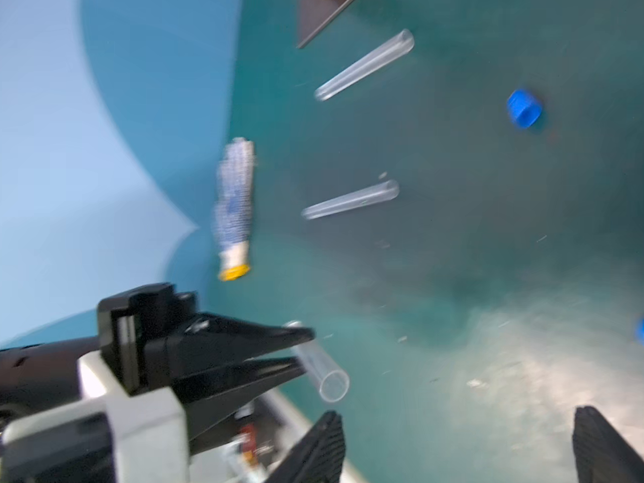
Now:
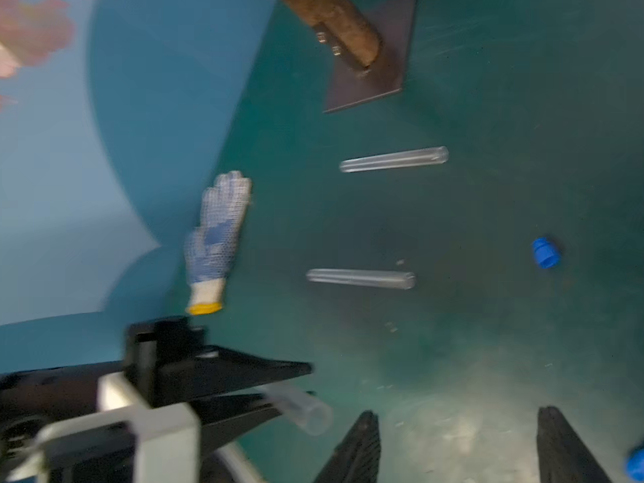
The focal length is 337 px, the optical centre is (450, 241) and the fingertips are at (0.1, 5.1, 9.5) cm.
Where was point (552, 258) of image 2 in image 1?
[532, 110]
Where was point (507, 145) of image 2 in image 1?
[471, 2]
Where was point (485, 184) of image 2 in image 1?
[454, 56]
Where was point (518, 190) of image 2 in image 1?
[488, 49]
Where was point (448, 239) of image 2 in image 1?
[425, 132]
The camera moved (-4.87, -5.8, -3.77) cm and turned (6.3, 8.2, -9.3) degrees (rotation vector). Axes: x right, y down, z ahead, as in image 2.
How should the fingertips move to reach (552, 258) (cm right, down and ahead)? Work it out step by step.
Same point in image 1: (532, 110)
Lens distortion: small, but non-square pixels can throw off triangulation
Estimated depth: about 26.6 cm
Right of the camera = (x - centre x) * depth / focal length = (552 - 450) * 26.6 / 337 = 8.1 cm
Down from the camera = (y - centre y) * depth / focal length = (258 - 241) * 26.6 / 337 = 1.3 cm
Offset = (right, down, depth) - fingertips = (8.1, 1.3, 26.6) - (0.1, 5.1, 9.5) = (8.0, -3.8, 17.1) cm
Between the fingers? no
